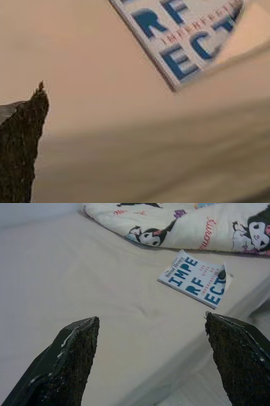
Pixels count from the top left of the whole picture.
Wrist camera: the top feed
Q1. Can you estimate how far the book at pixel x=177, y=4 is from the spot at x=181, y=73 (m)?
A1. 0.091 metres or so.

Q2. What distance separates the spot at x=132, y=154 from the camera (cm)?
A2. Approximately 45.3 centimetres.

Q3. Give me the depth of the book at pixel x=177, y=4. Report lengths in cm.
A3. It's 47.5 centimetres away.

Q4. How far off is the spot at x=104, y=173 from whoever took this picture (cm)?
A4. It's roughly 46.6 centimetres from the lens.

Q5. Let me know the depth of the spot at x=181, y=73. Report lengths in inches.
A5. Somewhere near 17.2 inches.

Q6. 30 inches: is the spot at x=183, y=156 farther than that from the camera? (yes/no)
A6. no

